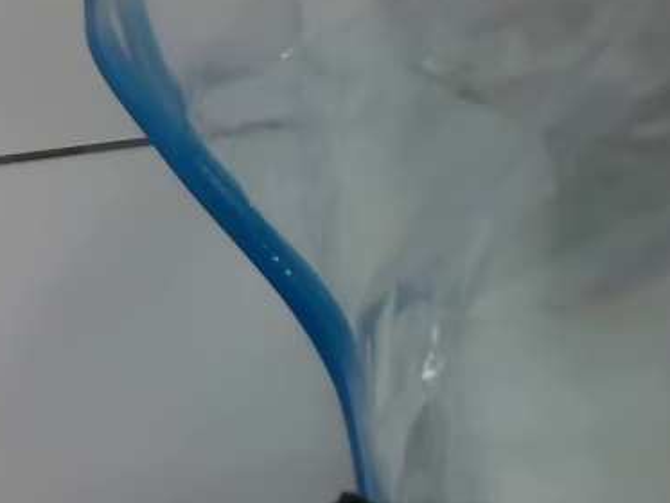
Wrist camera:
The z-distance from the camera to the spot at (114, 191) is 45 cm.
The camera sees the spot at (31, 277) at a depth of 44 cm.
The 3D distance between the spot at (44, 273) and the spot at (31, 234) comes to 2 cm.
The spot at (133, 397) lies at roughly 42 cm from the camera.
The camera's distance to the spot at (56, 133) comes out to 47 cm.
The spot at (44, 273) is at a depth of 44 cm.
